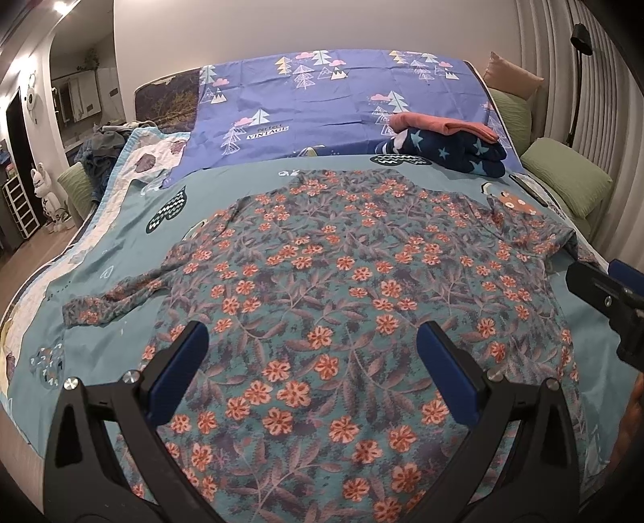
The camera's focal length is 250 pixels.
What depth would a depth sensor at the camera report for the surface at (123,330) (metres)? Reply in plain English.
The camera sees the surface at (123,330) at a depth of 0.260 m.
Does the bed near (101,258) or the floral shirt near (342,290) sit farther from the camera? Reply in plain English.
In terms of distance to the camera, between the bed near (101,258) and the floral shirt near (342,290) the larger belongs to the bed.
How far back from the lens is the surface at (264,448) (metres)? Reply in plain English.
In camera coordinates, the surface at (264,448) has a depth of 0.121 m.
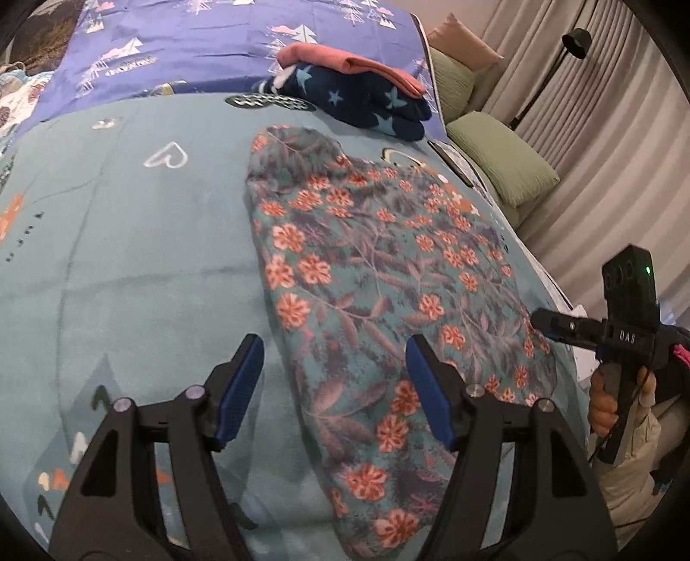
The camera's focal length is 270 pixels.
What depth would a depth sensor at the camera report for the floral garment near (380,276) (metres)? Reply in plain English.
The camera sees the floral garment near (380,276) at a depth of 0.156 m.
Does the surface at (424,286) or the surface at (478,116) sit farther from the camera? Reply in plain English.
In terms of distance to the camera, between the surface at (424,286) and the surface at (478,116) the larger belongs to the surface at (478,116).
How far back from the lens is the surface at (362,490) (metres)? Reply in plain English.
In camera coordinates, the surface at (362,490) has a depth of 0.079 m.
